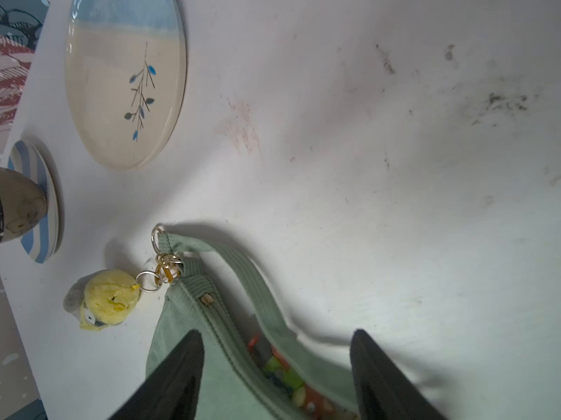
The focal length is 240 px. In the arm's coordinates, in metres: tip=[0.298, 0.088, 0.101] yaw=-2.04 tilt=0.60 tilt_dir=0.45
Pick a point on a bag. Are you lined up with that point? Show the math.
Bag: at (236, 396)
Spot straight below the gripper: (337, 266)
Error right in the image: about -0.067 m
Error up in the image: about -0.099 m
Image right, in the arm's axes = (cos(yaw), sin(yaw)) = (cos(-2.04), sin(-2.04)) = (-0.452, -0.892)
Image up, in the arm's axes = (-sin(yaw), cos(yaw)) = (0.892, -0.452)
Move = error right * image right + error up * image up = -0.067 * (-0.452, -0.892) + (-0.099) * (0.892, -0.452) = (-0.058, 0.105) m
Target = tip + move = (0.298, 0.088) + (-0.058, 0.105) = (0.240, 0.193) m
Length of the move = sqrt((-0.058)^2 + 0.105^2) = 0.120 m
Lined up (within 0.02 m)? 0.120 >= 0.02, so no
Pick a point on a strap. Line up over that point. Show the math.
Strap: at (327, 378)
Spot straight below the gripper: (337, 266)
Error right in the image: about -0.004 m
Error up in the image: about -0.084 m
Image right, in the arm's axes = (cos(yaw), sin(yaw)) = (cos(-2.04), sin(-2.04)) = (-0.452, -0.892)
Image up, in the arm's axes = (-sin(yaw), cos(yaw)) = (0.892, -0.452)
Move = error right * image right + error up * image up = -0.004 * (-0.452, -0.892) + (-0.084) * (0.892, -0.452) = (-0.073, 0.042) m
Target = tip + move = (0.298, 0.088) + (-0.073, 0.042) = (0.225, 0.130) m
Length of the move = sqrt((-0.073)^2 + 0.042^2) = 0.084 m
Lined up before the move (within 0.02 m)? 0.084 >= 0.02, so no
